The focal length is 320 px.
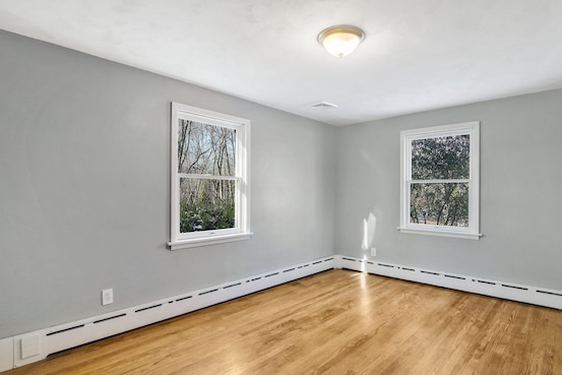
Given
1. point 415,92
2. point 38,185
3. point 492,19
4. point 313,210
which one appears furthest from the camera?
point 313,210

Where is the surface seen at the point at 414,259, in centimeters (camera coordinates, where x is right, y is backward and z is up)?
(195, -452, -106)

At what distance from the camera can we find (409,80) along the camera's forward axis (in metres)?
3.29

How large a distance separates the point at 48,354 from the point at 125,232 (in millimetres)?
1075

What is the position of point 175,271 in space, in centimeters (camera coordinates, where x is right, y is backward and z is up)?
(-109, -331, -88)

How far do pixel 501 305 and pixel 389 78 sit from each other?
2.87 metres

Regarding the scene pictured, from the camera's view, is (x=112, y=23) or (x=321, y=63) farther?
(x=321, y=63)

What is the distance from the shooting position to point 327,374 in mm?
2204

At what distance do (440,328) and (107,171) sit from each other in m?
3.41

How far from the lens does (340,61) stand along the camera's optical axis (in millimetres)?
2866

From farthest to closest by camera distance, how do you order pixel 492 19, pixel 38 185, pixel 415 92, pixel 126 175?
pixel 415 92 → pixel 126 175 → pixel 38 185 → pixel 492 19

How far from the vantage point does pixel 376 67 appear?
2.97 meters

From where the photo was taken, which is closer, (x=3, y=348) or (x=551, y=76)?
(x=3, y=348)

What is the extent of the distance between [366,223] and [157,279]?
3257 mm

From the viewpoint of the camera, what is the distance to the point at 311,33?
7.75ft

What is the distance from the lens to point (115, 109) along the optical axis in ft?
9.69

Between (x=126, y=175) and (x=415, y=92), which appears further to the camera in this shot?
(x=415, y=92)

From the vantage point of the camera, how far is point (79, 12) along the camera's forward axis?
2.17 meters

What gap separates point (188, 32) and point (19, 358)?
2.73 metres

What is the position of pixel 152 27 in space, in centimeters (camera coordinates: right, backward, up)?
(-92, -235, 115)

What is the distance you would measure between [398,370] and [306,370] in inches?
26.6

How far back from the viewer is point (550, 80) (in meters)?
3.21

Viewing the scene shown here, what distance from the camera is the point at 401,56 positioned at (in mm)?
2719
